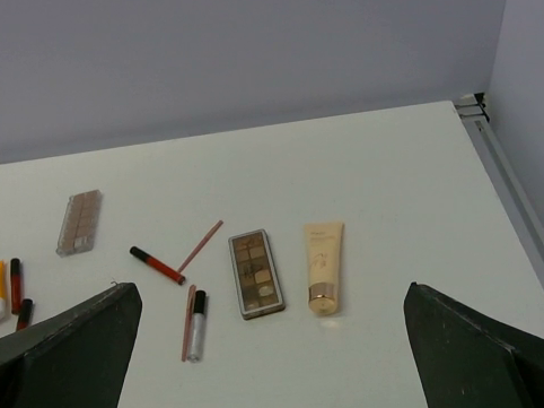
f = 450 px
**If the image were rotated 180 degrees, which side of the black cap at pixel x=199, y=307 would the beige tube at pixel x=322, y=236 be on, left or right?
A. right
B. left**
B

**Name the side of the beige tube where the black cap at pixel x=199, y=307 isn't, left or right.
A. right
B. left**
A

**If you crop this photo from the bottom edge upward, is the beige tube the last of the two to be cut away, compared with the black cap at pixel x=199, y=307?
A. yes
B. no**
A

